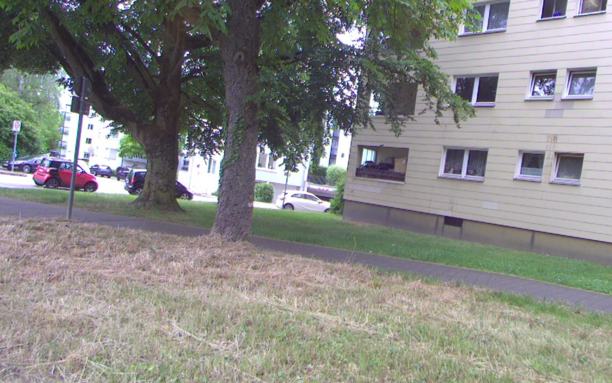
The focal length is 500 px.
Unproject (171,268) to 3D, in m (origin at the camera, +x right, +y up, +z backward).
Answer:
(-1.63, -0.91, -6.30)

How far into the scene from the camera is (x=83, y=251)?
7.16m

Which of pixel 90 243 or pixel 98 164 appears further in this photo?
pixel 98 164

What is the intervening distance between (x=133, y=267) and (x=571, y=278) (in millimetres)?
8379

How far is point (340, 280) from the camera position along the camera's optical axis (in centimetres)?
651

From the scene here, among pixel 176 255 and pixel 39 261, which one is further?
pixel 176 255

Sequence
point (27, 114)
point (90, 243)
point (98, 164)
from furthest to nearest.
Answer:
point (98, 164) → point (27, 114) → point (90, 243)

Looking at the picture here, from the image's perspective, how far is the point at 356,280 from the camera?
6.57 meters

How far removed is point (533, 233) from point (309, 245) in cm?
865

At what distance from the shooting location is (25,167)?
3876 cm

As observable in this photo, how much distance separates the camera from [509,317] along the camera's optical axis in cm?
562

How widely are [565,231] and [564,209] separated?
705 mm

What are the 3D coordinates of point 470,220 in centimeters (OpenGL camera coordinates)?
(601, -100, -1789)

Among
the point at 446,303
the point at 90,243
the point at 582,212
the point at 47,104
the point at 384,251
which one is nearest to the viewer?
the point at 446,303

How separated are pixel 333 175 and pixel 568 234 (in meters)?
37.4

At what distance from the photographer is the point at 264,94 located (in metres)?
7.90

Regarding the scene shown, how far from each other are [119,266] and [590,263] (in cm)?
1290

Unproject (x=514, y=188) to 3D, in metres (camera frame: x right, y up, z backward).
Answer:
(7.17, 0.11, -16.75)

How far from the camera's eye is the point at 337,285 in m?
6.10

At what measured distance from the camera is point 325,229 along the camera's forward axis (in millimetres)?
16517

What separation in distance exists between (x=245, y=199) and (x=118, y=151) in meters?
65.3

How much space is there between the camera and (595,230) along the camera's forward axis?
578 inches

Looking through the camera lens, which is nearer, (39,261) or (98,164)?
(39,261)
